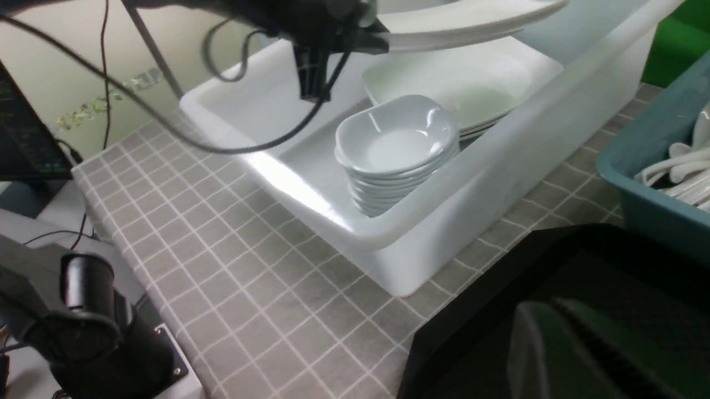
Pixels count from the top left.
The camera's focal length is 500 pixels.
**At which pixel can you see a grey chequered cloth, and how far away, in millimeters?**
[222, 249], 647 mm

